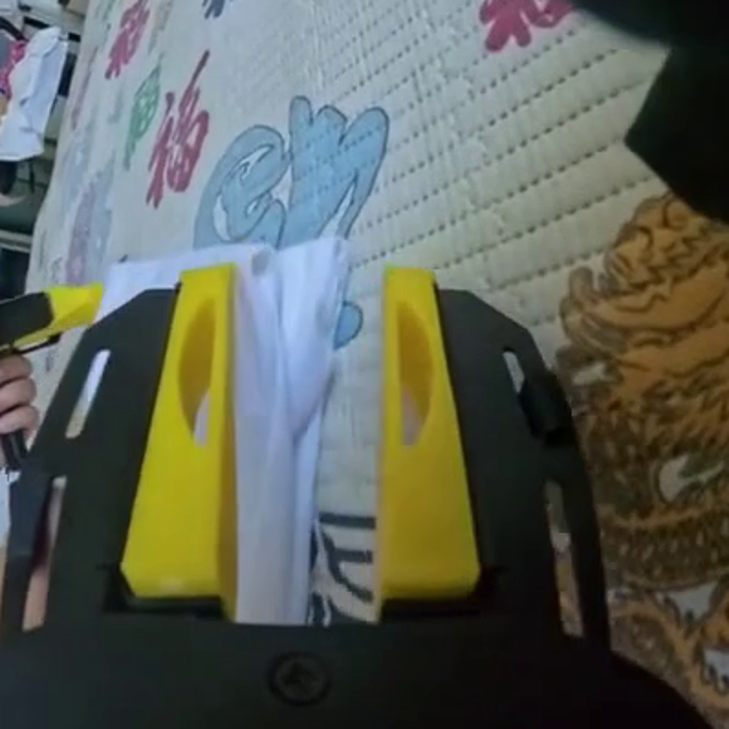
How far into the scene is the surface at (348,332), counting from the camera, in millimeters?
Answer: 229 mm
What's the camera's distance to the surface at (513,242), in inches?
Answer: 6.8 in
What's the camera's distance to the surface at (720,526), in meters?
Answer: 0.121 m
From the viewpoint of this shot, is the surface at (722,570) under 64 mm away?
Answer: no
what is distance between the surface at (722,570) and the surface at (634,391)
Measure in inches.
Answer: 2.3 in
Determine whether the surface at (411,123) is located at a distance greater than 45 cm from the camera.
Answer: no
